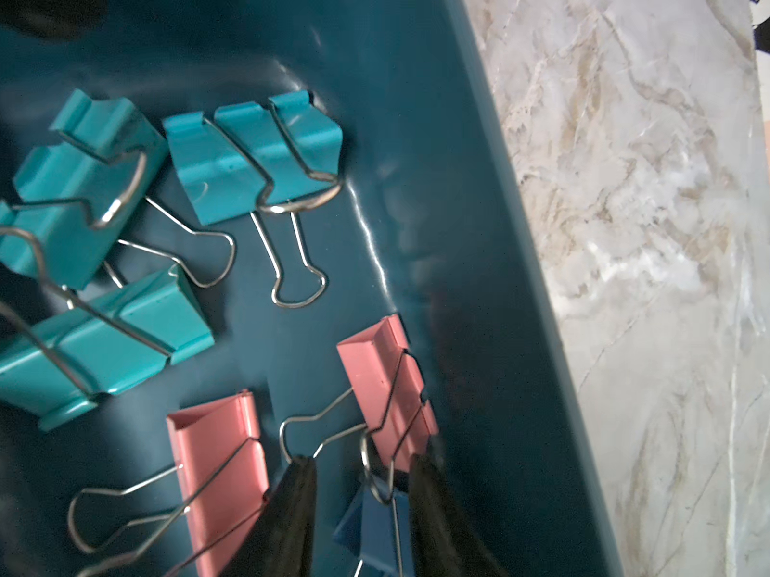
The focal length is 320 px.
If something were placed exactly halfway between the pink clips seen at 388,384 and the teal clips seen at 83,200, would it appear to the left of the pink clips seen at 388,384?
a. yes
b. no
Answer:
a
If a tool sweeps the teal clips seen at 83,200 rightward in the camera image, does the teal clips seen at 83,200 get closer to the pink clips seen at 388,384?
a. no
b. yes
Answer:
b
Treating the image as a 2D array with row 0 at the bottom, is the teal clips seen at 83,200 in a higher-numbered row than the pink clips seen at 388,384?
a. no
b. yes
Answer:
b
Suppose the image is mirrored top-to-bottom; is the blue clip seen at 373,530 then positioned higher in it than the pink clips seen at 388,384?
a. yes
b. no
Answer:
a
